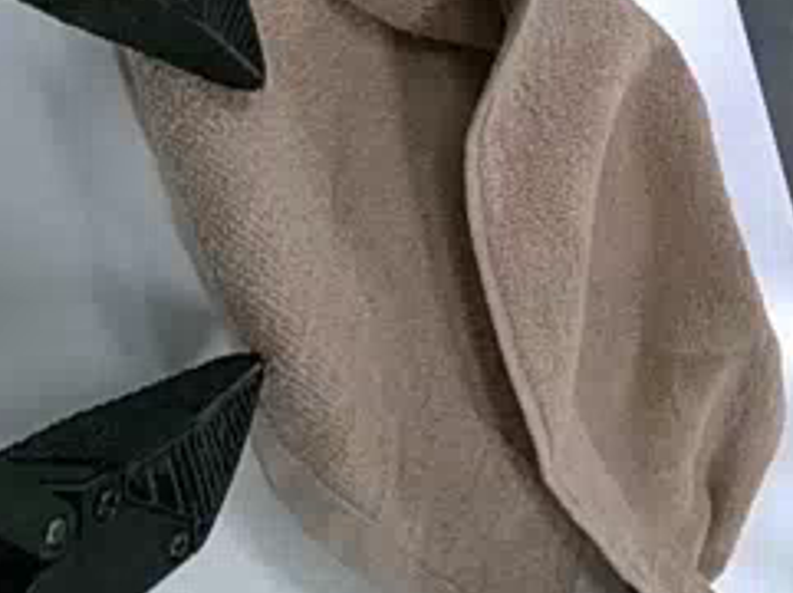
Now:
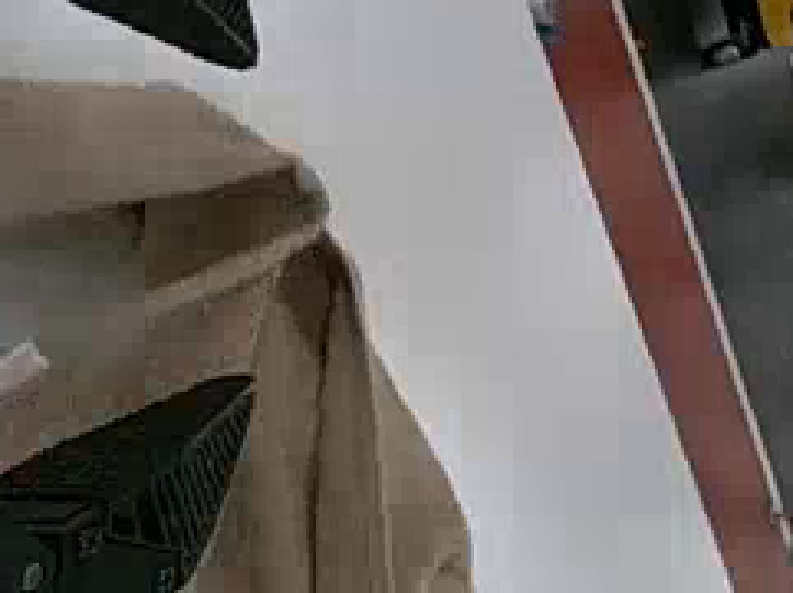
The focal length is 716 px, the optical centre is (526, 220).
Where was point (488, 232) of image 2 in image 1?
out of view
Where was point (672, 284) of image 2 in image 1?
hidden
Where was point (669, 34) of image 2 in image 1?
out of view
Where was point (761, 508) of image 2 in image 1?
hidden
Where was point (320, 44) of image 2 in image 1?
out of view
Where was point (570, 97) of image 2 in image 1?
out of view
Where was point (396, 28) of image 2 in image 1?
out of view
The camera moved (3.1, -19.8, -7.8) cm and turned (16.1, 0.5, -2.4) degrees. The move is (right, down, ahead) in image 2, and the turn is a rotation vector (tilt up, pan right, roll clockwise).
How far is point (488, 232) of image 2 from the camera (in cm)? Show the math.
In image 1: out of view, so can't triangulate
Depth by eye ≈ 49.3 cm
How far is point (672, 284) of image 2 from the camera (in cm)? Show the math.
In image 1: hidden, so can't triangulate
Depth by eye ≈ 298.8 cm
